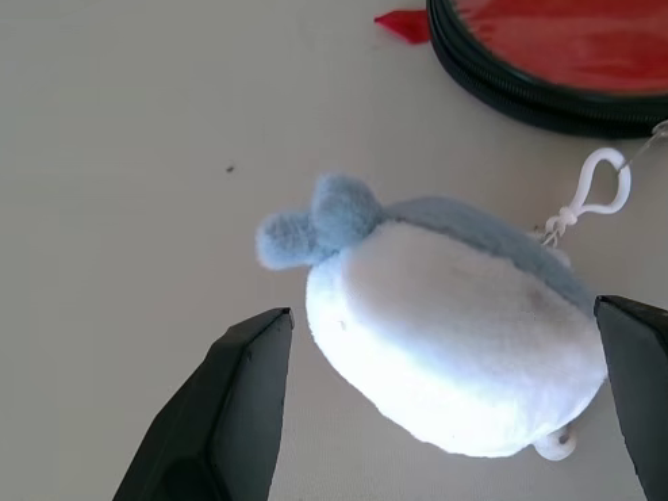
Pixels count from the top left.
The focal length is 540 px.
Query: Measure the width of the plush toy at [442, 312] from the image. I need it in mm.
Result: 60 mm
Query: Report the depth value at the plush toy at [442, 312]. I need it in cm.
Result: Depth: 13.0 cm.
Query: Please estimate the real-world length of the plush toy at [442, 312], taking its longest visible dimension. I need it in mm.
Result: I'd put the plush toy at [442, 312] at 95 mm.
